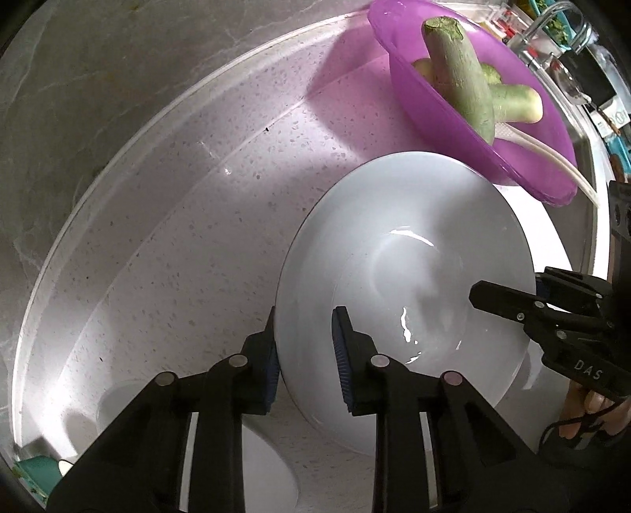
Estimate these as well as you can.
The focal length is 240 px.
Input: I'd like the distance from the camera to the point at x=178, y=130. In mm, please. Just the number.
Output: 129
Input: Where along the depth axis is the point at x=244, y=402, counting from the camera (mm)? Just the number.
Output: 62
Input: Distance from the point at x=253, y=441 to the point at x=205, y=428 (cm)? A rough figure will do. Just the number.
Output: 9
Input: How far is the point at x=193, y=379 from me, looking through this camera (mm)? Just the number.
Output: 68
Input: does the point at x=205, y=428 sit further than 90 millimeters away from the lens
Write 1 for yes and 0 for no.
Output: 0
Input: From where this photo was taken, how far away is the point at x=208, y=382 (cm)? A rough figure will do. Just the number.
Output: 6
